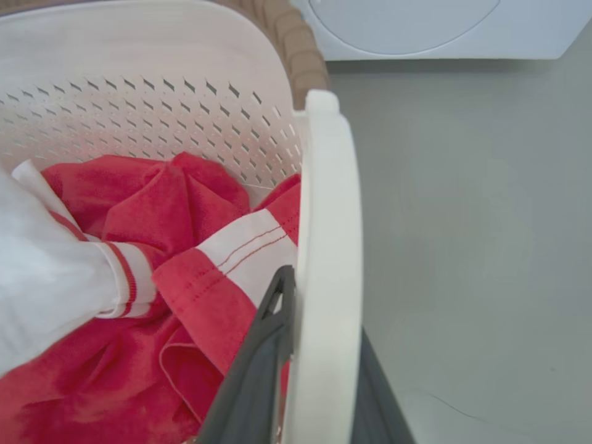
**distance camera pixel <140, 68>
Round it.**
15 centimetres

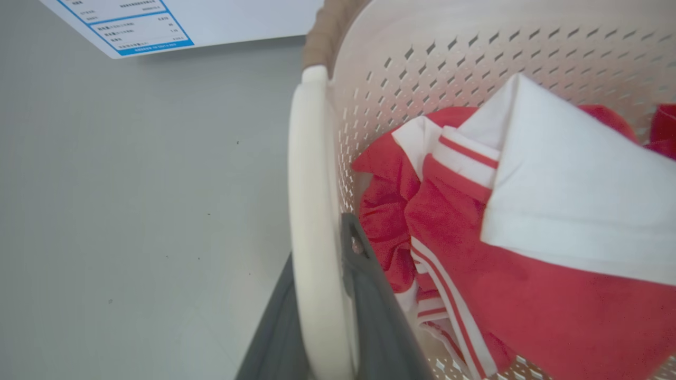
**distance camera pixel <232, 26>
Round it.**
19 centimetres

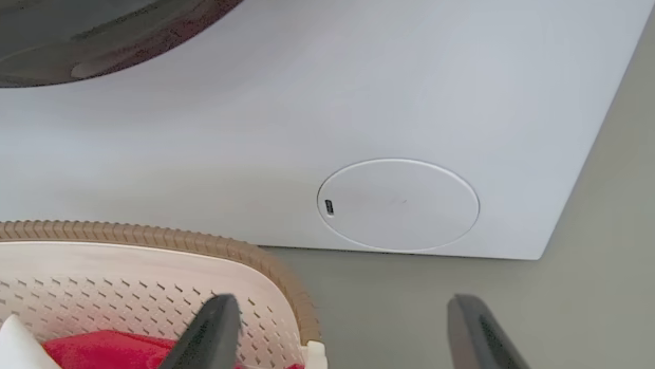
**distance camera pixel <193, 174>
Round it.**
36 centimetres

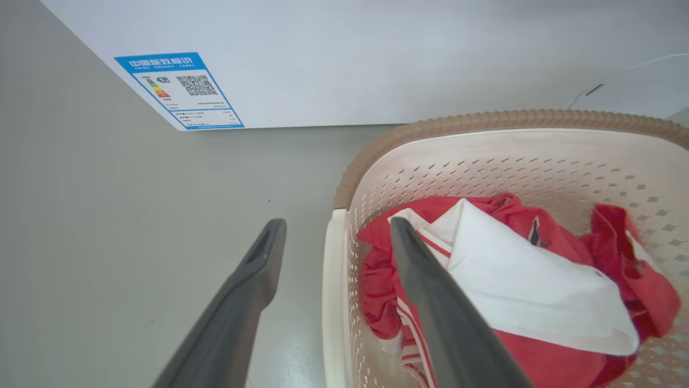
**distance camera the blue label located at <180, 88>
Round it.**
21 centimetres

